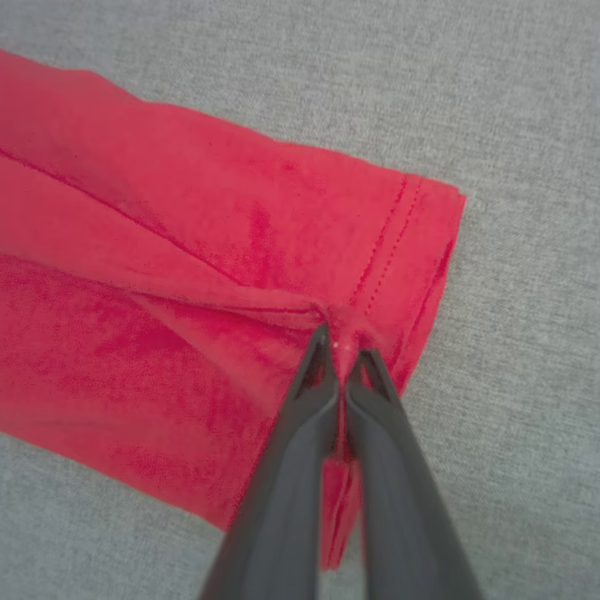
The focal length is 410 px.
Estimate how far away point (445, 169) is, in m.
0.137
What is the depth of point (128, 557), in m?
0.137
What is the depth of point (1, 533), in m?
0.145
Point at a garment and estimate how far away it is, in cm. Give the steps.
Pixel: (80, 257)
Edges: (27, 440), (134, 97)
Size in the image = sqrt((134 - 27)**2 + (440 - 97)**2) = 359 px
Real size ~ 12.7 cm
Depth = focal length * real size / size in the image = 410 * 12.7 / 359 = 14.5 cm
